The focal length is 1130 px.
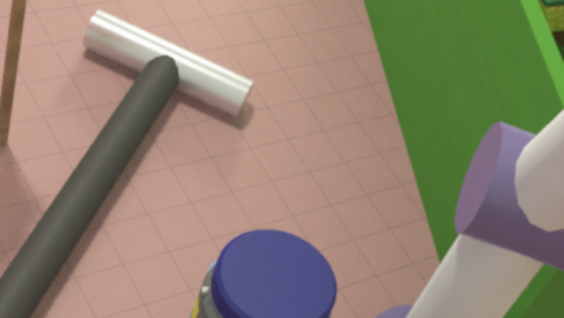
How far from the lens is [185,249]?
2.239 feet

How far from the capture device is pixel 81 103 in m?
0.736

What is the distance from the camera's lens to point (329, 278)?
0.548 m

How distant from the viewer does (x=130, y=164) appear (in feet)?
2.342

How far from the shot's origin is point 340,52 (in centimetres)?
83.6

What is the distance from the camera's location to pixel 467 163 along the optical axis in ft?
2.297

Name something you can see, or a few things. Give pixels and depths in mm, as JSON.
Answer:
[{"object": "hammer", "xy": [52, 241], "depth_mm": 630}]
